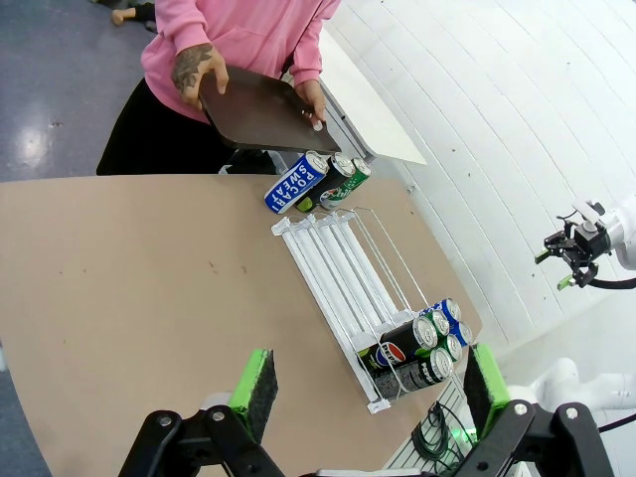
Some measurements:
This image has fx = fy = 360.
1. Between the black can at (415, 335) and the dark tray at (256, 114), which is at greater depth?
the dark tray
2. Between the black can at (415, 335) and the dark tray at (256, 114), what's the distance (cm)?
56.6 centimeters
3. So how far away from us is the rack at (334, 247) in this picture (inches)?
28.9 inches
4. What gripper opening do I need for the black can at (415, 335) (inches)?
2.1 inches
